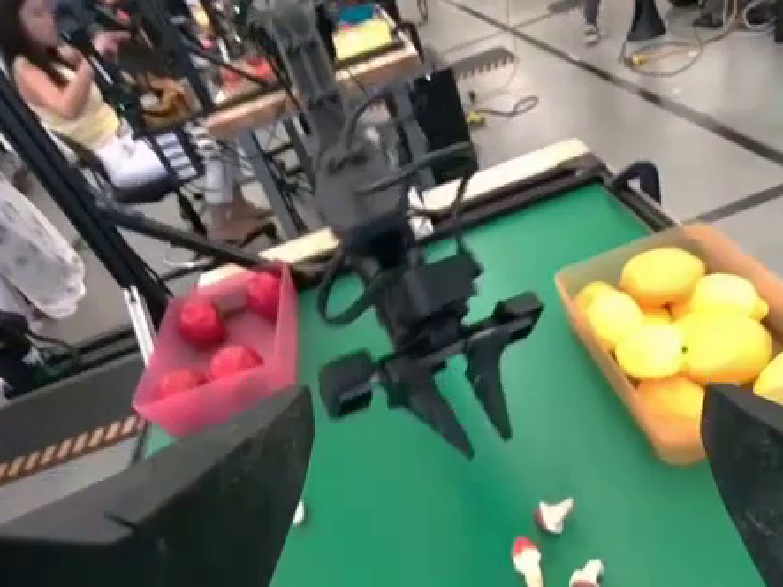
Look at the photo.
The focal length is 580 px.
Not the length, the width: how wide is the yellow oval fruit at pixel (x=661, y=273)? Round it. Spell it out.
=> Eight centimetres.
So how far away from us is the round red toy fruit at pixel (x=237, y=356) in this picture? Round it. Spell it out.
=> Seventy-two centimetres.
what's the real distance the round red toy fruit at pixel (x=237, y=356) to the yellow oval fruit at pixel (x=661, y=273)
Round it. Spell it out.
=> Fifty-one centimetres.
